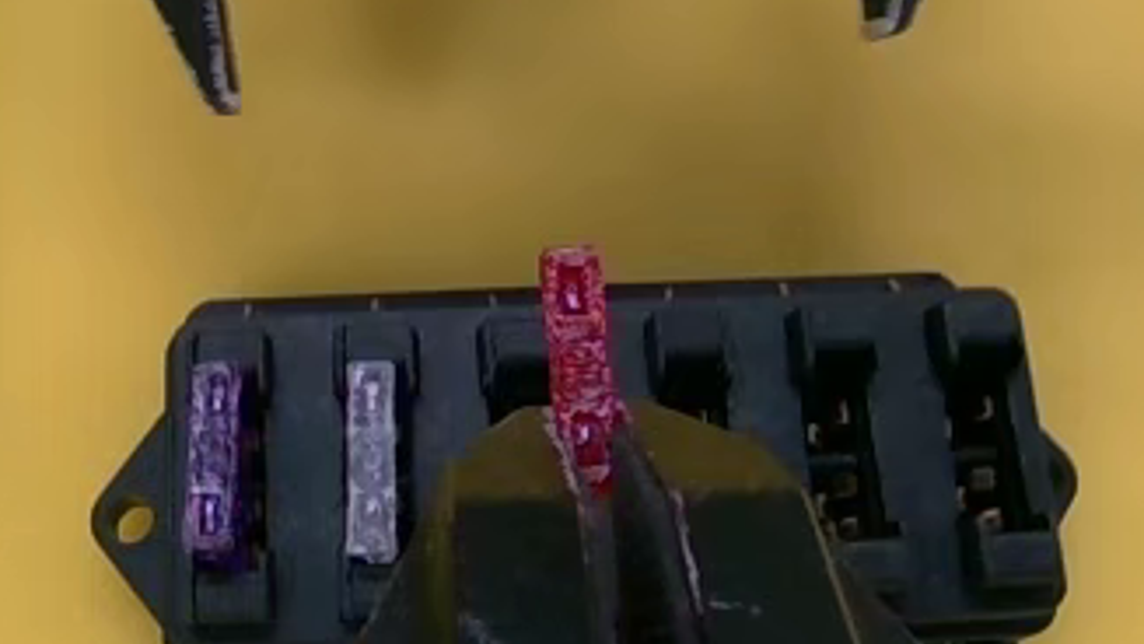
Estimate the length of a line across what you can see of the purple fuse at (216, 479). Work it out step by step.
True span ≈ 2.0 cm
Edges: (216, 362), (216, 565)
Span in pixels = 565 − 362 = 203 px
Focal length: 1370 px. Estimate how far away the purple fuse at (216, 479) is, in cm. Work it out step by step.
Depth = focal length × true span ÷ span in pixels = 1370 × 2.0 ÷ 203 = 13.5 cm
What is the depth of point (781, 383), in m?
0.142
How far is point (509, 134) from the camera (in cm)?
17.9
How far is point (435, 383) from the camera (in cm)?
14.2
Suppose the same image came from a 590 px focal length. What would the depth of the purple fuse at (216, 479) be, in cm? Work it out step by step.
Depth = focal length × true span ÷ span in pixels = 590 × 2.0 ÷ 203 = 5.8 cm
